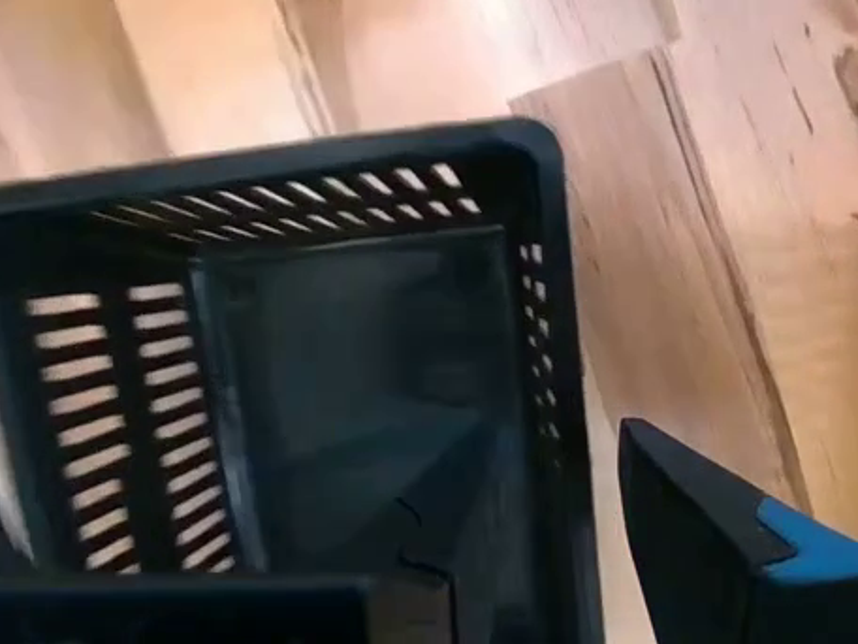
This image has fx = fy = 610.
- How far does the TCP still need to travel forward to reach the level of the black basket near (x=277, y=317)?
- The black basket is 2.2 in ahead.
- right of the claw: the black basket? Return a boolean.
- false
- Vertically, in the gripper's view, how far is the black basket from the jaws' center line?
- Nudge it 0.2 in up.
